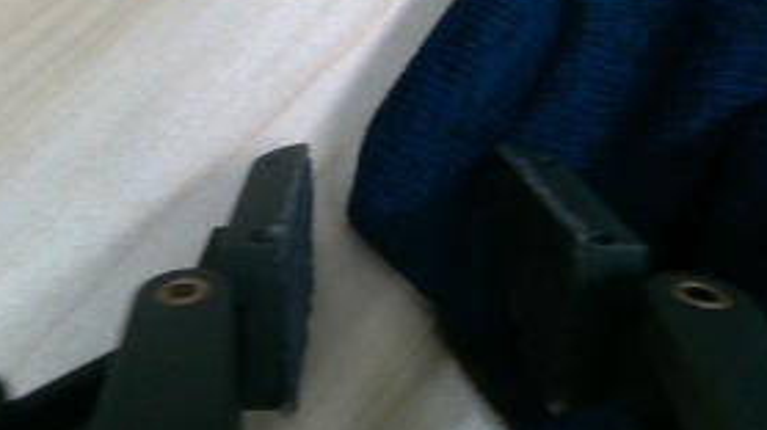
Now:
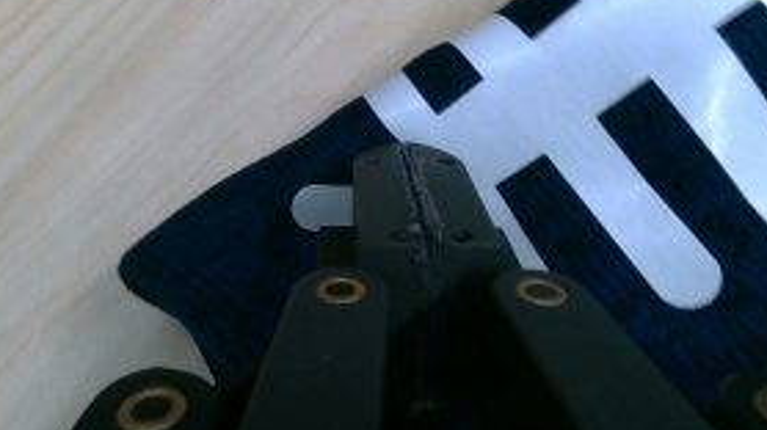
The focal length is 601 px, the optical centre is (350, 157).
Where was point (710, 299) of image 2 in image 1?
out of view
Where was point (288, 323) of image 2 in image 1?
on the gripper
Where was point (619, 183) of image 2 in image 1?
out of view
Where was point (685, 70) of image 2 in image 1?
out of view
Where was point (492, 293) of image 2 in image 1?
on the gripper
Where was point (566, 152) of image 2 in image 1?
out of view
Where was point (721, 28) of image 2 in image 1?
out of view
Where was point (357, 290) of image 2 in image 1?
on the gripper
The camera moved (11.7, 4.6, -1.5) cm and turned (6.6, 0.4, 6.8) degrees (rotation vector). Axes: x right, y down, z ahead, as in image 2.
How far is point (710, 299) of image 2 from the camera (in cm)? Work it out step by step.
Same point in image 1: out of view, so can't triangulate
Depth by eye ≈ 10.9 cm
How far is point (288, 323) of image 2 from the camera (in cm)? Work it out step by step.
Same point in image 1: it moves with the camera, so can't triangulate
Depth by eye ≈ 6.7 cm
